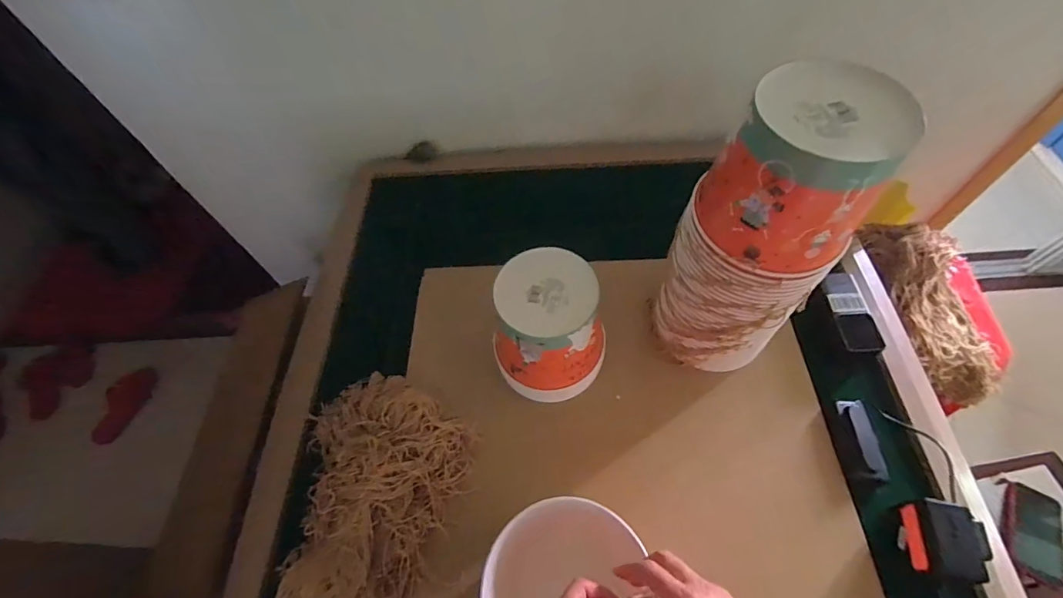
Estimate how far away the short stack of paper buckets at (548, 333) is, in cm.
59.6
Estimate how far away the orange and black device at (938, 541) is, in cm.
49.8
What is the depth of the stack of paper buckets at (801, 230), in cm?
51.6
